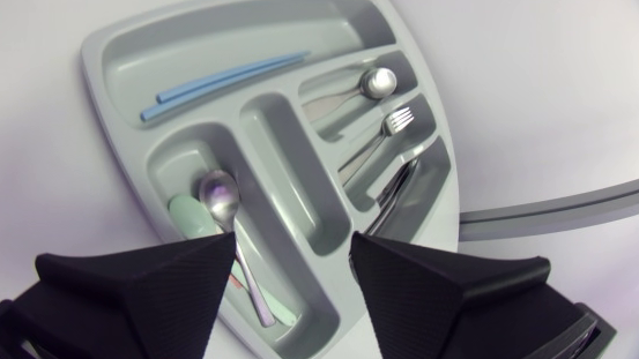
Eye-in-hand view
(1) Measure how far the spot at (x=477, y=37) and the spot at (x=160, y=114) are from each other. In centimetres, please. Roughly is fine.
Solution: 64 centimetres.
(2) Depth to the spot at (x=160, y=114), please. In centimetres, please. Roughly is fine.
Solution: 15 centimetres.
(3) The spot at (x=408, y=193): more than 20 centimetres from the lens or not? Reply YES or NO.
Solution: YES.
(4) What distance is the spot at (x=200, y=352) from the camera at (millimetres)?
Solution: 74 millimetres.
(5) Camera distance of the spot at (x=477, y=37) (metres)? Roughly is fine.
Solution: 0.47 metres.
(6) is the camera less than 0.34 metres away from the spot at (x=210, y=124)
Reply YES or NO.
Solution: YES.
